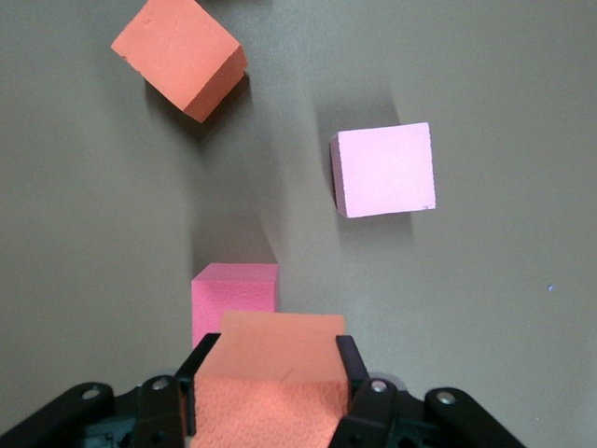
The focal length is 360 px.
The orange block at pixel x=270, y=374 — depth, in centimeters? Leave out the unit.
12.6
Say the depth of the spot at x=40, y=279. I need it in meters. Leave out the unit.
0.311
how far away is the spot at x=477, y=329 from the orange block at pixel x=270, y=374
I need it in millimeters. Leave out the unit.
269
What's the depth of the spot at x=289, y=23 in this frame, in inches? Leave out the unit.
11.4
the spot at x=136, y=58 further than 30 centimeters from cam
No
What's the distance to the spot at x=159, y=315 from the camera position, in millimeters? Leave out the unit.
319
